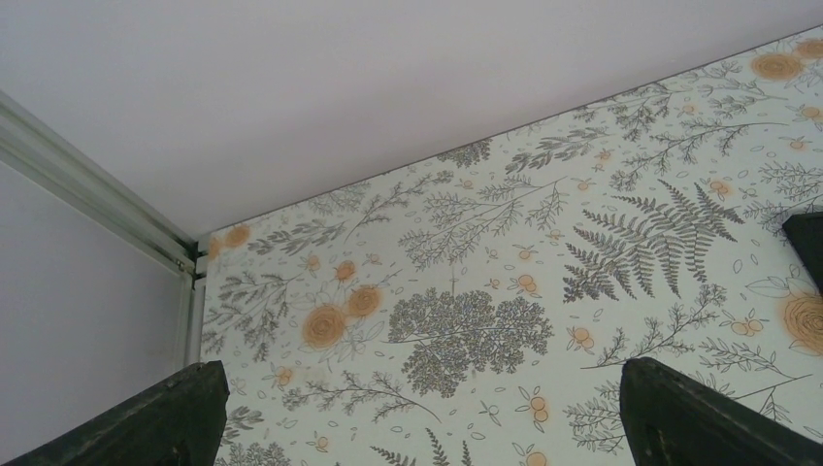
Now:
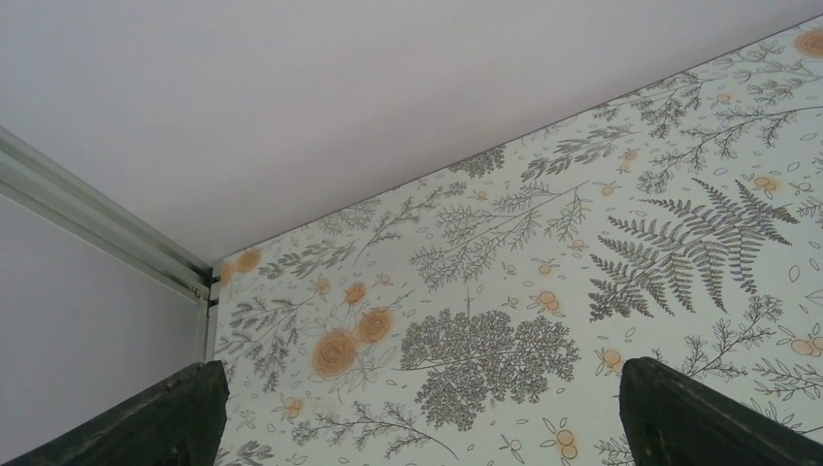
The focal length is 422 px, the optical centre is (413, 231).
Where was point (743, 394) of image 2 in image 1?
[690, 367]
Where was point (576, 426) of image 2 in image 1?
[547, 394]
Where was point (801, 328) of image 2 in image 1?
[740, 312]
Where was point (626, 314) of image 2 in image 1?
[595, 296]
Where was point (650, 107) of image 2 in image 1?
[625, 112]
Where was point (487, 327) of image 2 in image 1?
[470, 305]
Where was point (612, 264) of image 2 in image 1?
[585, 252]
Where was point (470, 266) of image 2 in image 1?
[455, 249]
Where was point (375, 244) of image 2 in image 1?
[364, 225]
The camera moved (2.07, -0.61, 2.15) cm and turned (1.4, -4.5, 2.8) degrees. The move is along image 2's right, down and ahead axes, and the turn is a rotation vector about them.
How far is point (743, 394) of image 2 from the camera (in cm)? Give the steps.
Match in image 1: (690, 367)
Lens distortion: small
With the camera's turn undone = (690, 367) rotated by (-1.4, 4.5, -2.8) degrees = (750, 371)
Disparity in y = 371 − 394 = -23 px
Pixels from centre = 371 − 231 = 140 px
Depth = (focal length × move down − pixels from centre × move ahead) / disparity = (422 × (-0.61) − 140 × 2.15) / (-23) = (-257.42 − 301) / (-23) = -558.42 / (-23) = 24.3 cm
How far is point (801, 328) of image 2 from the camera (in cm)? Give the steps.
Match in image 1: (740, 312)
Lens distortion: small
With the camera's turn undone = (740, 312) rotated by (-1.4, 4.5, -2.8) degrees = (803, 311)
Disparity in y = 311 − 328 = -17 px
Pixels from centre = 311 − 231 = 80 px
Depth = (focal length × move down − pixels from centre × move ahead) / disparity = (422 × (-0.61) − 80 × 2.15) / (-17) = (-257.42 − 172) / (-17) = -429.42 / (-17) = 25.3 cm
